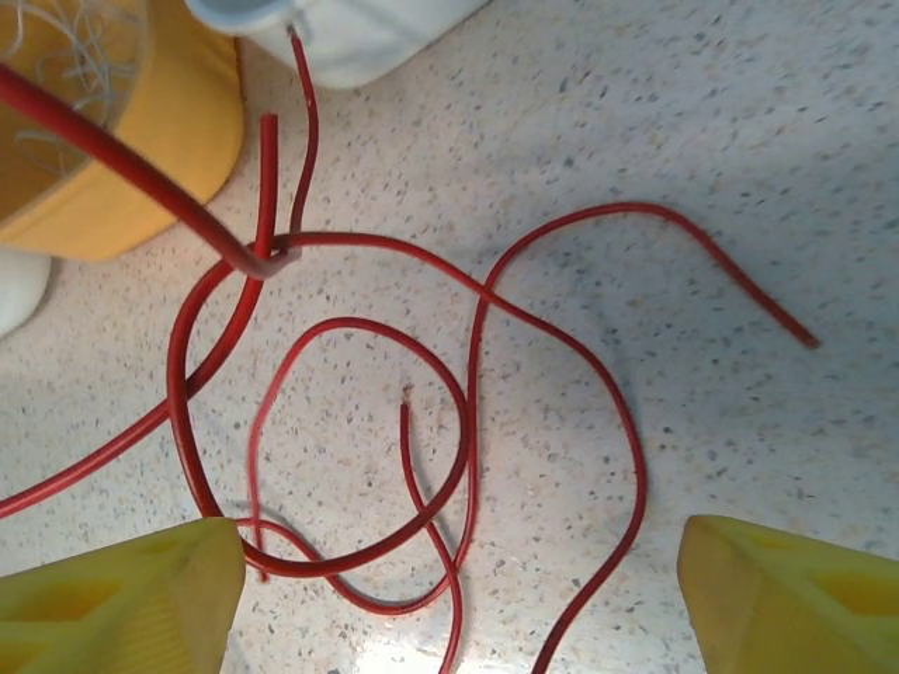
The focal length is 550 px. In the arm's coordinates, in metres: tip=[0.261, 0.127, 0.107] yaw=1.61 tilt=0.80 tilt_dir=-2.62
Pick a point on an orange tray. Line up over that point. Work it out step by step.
Orange tray: pixel (170, 134)
Where the gripper would land: (586, 509)
Error right in the picture ~ -0.153 m
Error up in the picture ~ 0.151 m
Picture right, in the arm's axes = (cos(yaw), sin(yaw)) = (cos(1.61), sin(1.61)) = (-0.039, 0.999)
Picture up, in the arm's axes = (-sin(yaw), cos(yaw)) = (-0.999, -0.039)
Move = error right * picture right + error up * picture up = -0.153 * (-0.039, 0.999) + 0.151 * (-0.999, -0.039) = (-0.145, -0.159) m
Target = tip + move = (0.261, 0.127) + (-0.145, -0.159) = (0.116, -0.032) m
Distance to move = sqrt((-0.145)**2 + (-0.159)**2) = 0.215 m
Lined up already (within 0.02 m)? 0.215 >= 0.02, so no
